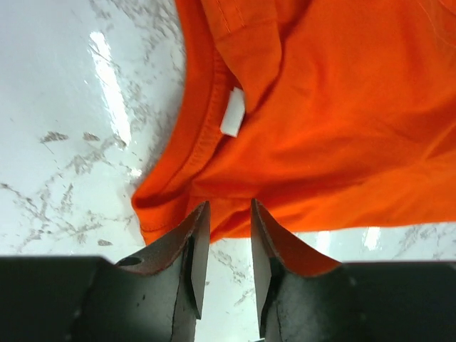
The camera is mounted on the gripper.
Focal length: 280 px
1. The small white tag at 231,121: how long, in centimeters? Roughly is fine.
3cm
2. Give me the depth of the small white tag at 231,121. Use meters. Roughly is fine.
0.16m
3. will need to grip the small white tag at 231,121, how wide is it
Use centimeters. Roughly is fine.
1cm
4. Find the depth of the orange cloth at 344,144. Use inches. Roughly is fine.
8in
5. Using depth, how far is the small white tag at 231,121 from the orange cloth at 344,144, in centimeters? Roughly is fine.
9cm
